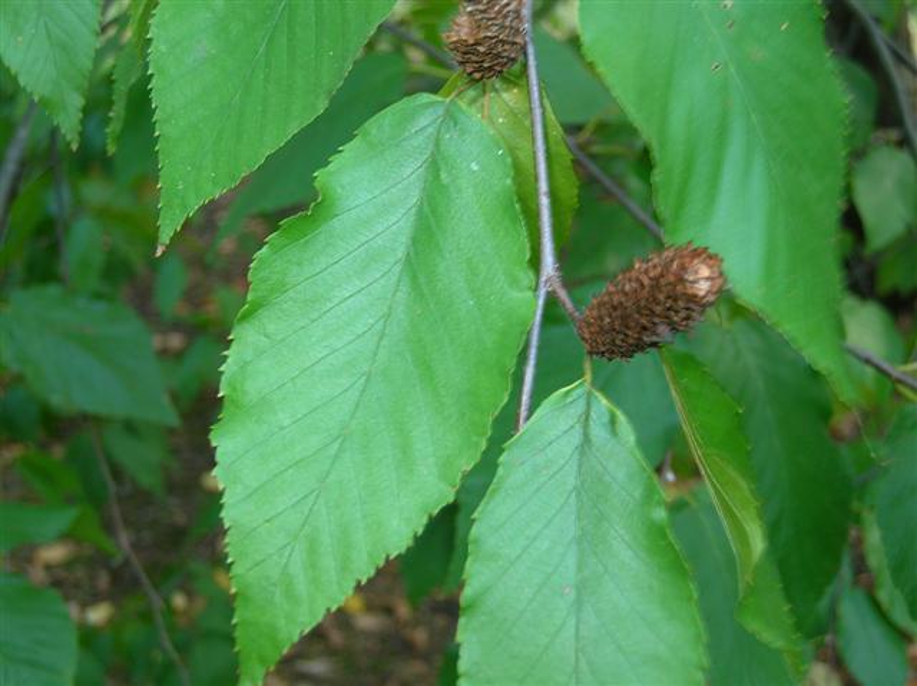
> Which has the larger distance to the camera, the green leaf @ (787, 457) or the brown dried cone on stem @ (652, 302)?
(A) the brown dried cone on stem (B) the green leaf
(B)
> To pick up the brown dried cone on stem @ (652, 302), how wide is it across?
0.5 inches
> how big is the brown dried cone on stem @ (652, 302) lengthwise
1.0 inches
